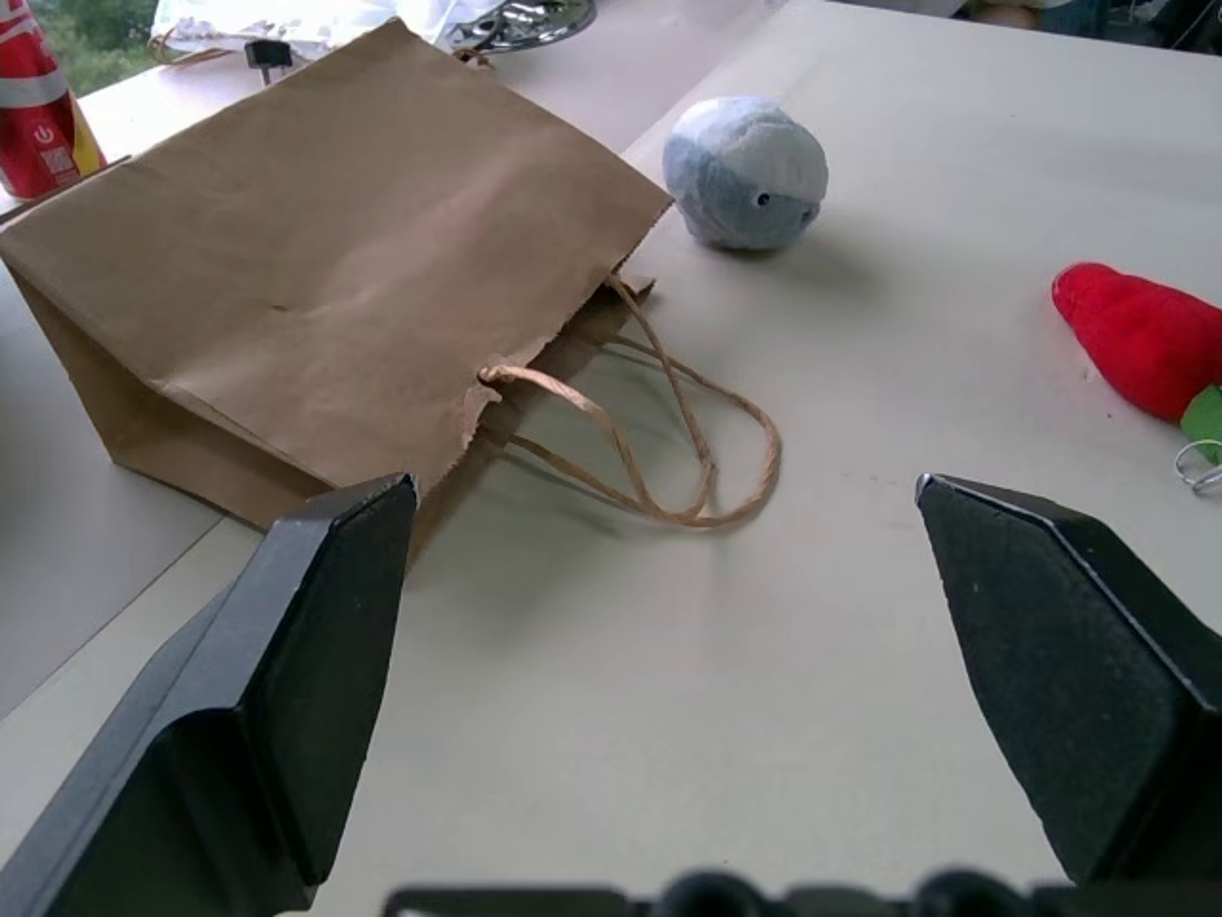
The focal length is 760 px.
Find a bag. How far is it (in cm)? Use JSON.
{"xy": [323, 270], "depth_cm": 26.6}
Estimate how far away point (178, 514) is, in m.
0.277
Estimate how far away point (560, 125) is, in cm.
32.9
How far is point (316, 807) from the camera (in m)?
0.070
